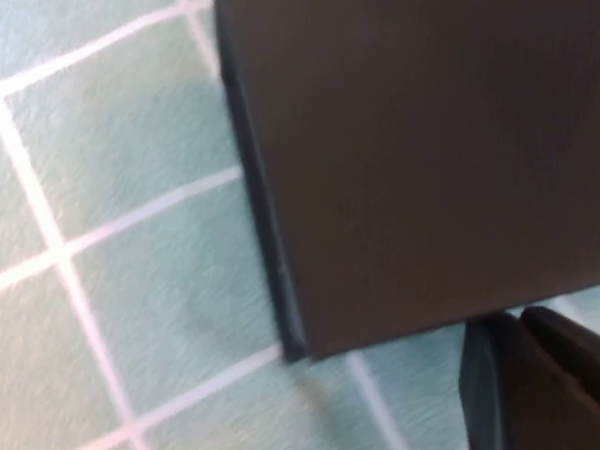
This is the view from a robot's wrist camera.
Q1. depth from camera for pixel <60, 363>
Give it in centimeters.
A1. 12.9

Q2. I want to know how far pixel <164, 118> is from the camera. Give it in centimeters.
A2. 14.1

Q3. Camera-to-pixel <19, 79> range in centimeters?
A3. 14.1

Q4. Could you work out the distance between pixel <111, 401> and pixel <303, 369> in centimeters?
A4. 4.4

